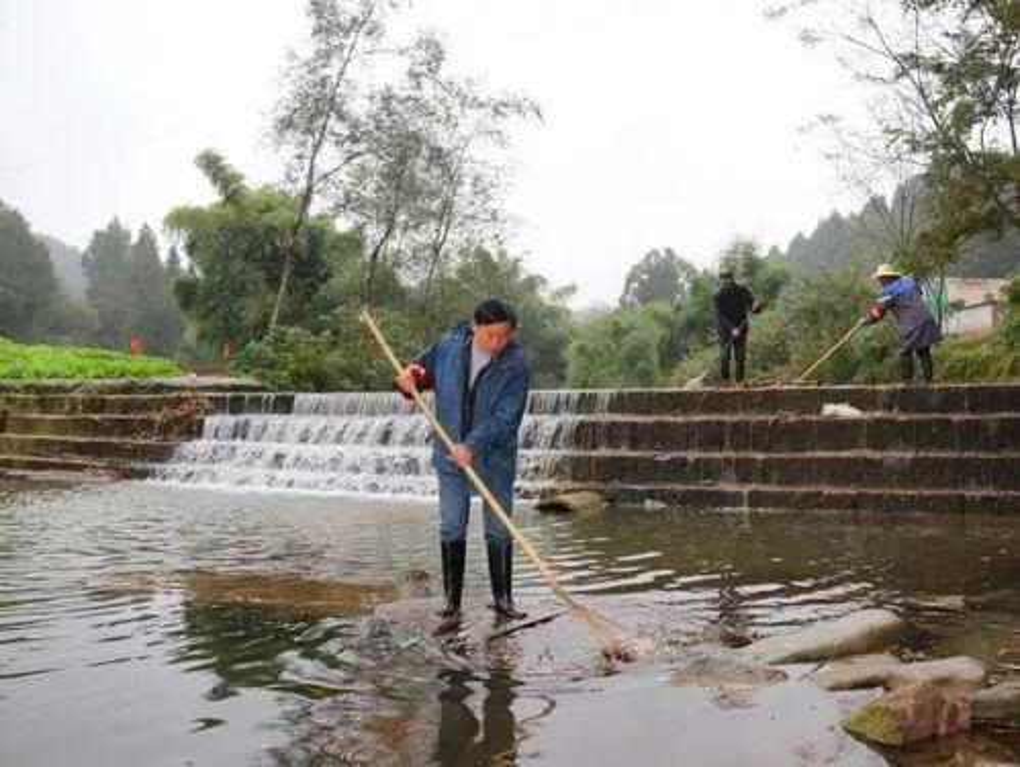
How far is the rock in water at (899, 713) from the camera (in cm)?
290.0
